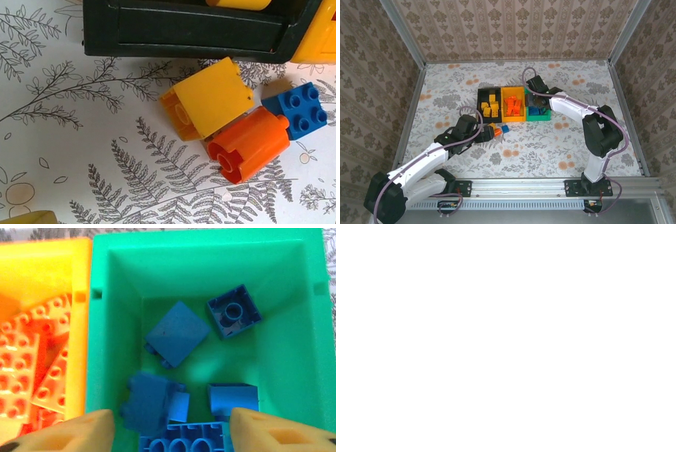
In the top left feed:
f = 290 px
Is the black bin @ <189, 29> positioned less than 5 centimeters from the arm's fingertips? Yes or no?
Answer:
No.
